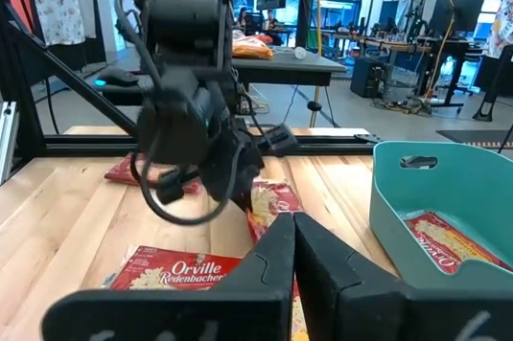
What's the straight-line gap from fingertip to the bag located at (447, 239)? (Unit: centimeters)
About 39.9 cm straight-line.
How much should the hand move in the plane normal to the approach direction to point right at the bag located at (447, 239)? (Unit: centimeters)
Go 23.6 cm right and 18.2 cm down.
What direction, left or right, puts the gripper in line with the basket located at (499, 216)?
I'd say right.
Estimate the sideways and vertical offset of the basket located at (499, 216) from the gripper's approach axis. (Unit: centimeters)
It's 30.3 cm right and 14.9 cm down.
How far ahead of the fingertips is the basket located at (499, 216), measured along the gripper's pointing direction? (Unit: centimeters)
27.1 cm ahead.
